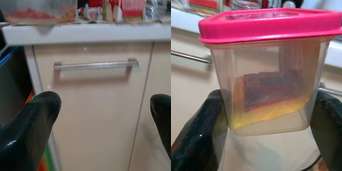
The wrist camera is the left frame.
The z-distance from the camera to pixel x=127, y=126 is 0.424 metres.
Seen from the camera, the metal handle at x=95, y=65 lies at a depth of 0.304 metres.
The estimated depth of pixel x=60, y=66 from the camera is 0.298 metres.
